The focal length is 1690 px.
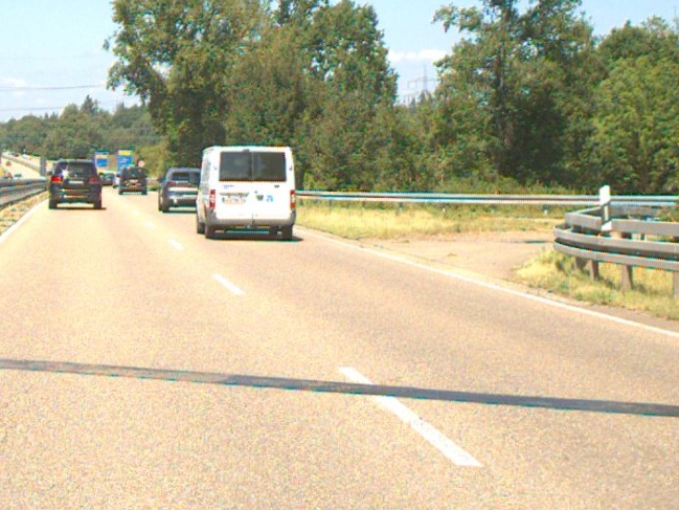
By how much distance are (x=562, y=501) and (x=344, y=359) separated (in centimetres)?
562

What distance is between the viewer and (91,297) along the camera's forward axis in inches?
776

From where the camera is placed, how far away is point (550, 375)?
12729 millimetres

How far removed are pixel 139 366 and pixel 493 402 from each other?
290 centimetres

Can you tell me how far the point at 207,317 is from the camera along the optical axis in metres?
17.3

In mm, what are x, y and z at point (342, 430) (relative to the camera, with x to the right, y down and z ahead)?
(11, 953, 9837)

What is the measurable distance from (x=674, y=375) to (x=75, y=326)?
5.76 m

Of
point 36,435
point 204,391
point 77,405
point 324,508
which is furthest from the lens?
point 204,391

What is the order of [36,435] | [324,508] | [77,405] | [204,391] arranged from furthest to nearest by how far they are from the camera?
[204,391] > [77,405] > [36,435] > [324,508]

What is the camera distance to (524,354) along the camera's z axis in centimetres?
1414

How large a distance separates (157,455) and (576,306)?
37.9 ft

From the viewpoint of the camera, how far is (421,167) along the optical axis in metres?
74.8

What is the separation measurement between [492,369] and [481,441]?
3.54m

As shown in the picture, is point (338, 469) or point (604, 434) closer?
point (338, 469)

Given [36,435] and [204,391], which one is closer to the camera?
[36,435]

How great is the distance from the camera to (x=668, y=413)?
1090 cm

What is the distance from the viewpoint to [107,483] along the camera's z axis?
8.02 metres

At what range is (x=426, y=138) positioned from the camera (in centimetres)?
7607

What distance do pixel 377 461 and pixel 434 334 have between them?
276 inches

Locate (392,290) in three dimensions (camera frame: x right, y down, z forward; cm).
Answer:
(66, 42, 2213)

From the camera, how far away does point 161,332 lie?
15.4 m

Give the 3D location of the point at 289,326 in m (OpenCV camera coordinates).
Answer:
(-0.49, 0.65, 16.41)
